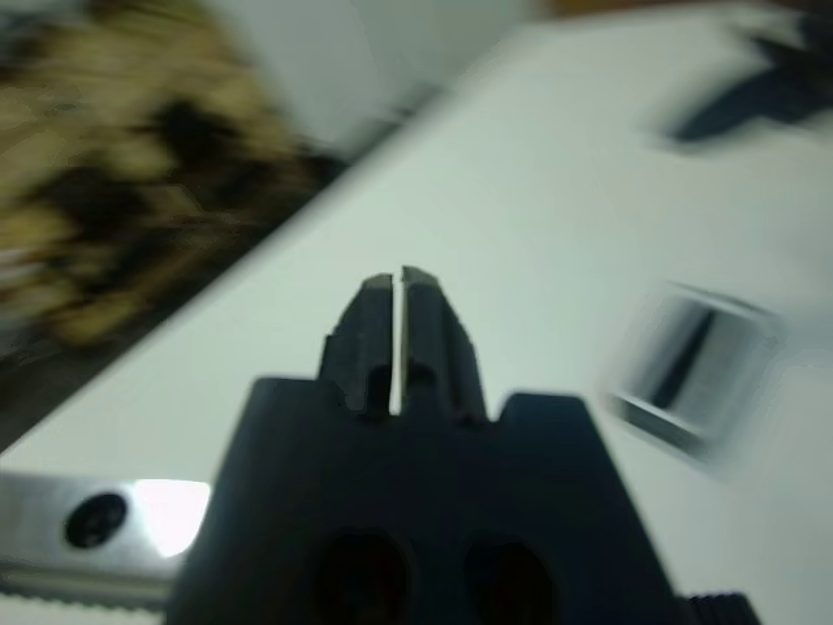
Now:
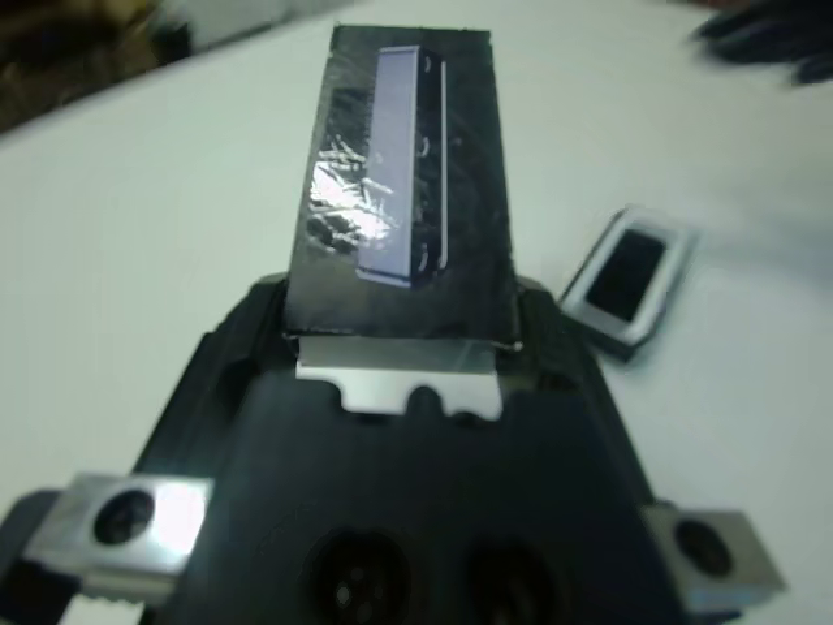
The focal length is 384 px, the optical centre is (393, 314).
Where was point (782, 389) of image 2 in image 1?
out of view
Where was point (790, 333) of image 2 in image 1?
out of view
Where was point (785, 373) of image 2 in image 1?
out of view
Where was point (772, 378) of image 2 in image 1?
out of view
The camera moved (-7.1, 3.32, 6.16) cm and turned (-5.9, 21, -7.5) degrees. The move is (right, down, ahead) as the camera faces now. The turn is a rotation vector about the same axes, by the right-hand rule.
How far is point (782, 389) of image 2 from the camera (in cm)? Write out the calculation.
Match in image 1: out of view, so can't triangulate
Depth by eye ≈ 19.8 cm
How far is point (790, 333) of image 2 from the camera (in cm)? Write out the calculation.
Match in image 1: out of view, so can't triangulate
Depth by eye ≈ 21.7 cm
